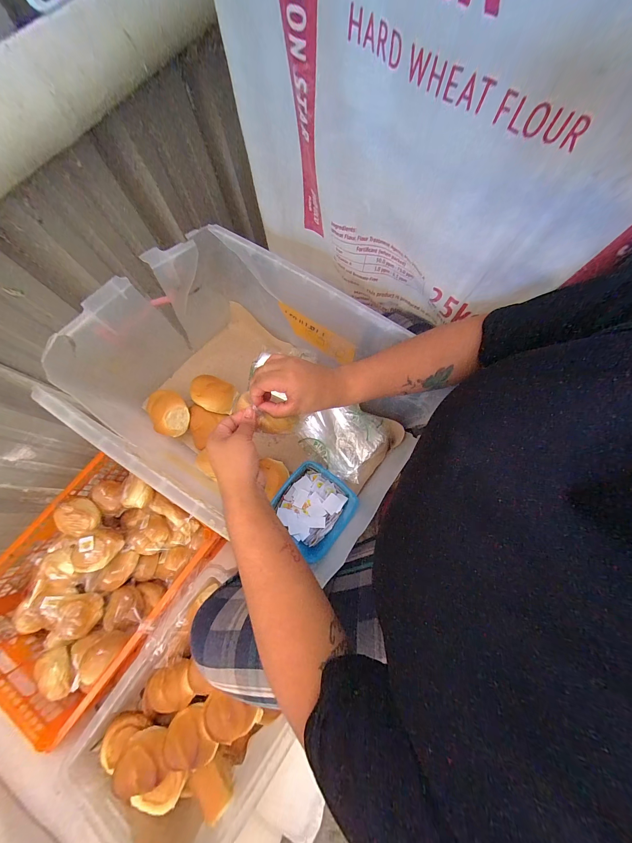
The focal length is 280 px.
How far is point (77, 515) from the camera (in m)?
0.537
